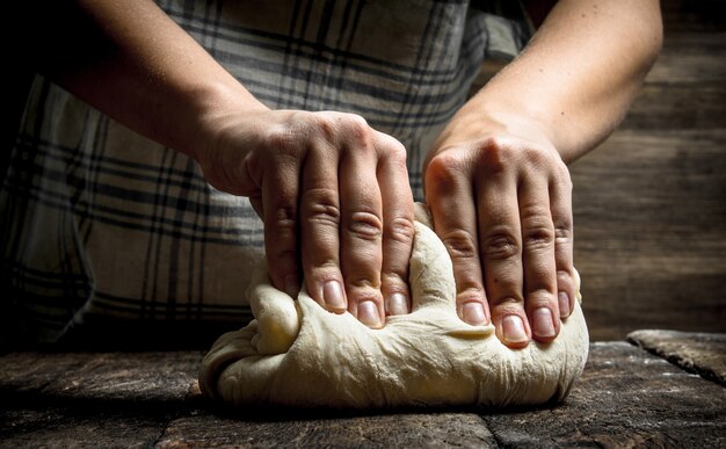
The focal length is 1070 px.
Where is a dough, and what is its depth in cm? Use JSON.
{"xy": [387, 354], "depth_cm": 58.0}
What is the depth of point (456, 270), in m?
0.619
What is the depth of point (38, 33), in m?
0.707
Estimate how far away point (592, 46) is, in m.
0.761
